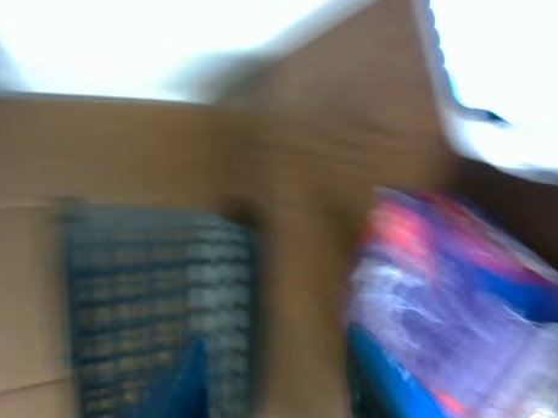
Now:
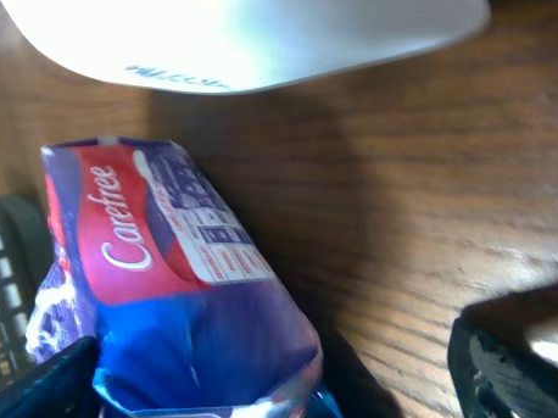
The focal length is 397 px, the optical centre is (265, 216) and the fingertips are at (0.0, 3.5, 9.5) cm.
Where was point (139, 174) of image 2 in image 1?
[476, 219]
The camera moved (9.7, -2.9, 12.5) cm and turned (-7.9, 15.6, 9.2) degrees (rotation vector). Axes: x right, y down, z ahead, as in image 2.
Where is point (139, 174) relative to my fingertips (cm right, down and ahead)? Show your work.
In image 1: (476, 219)
Lens distortion: small
Without the rotation = (476, 219) rotated by (7.9, -15.6, -9.2) degrees = (348, 143)
Parallax in x = 348 - 139 = 209 px
Pixels from centre = 348 - 265 = 83 px
Depth = (focal length * move right - pixels from centre * move ahead) / parallax = (397 * 9.7 - 83 * 12.5) / 209 = (3850.9 - 1037.5) / 209 = 2813.4 / 209 = 13.5 cm
Right of the camera = (x - centre x) * depth / focal length = (139 - 265) * 13.5 / 397 = -4.3 cm
Down from the camera = (y - centre y) * depth / focal length = (174 - 216) * 13.5 / 397 = -1.4 cm
Offset = (right, down, depth) - fingertips = (-4.3, -1.4, 13.5) - (0.0, 3.5, 9.5) = (-4.3, -4.9, 4.0) cm
Would the fingertips close on that exact spot? no
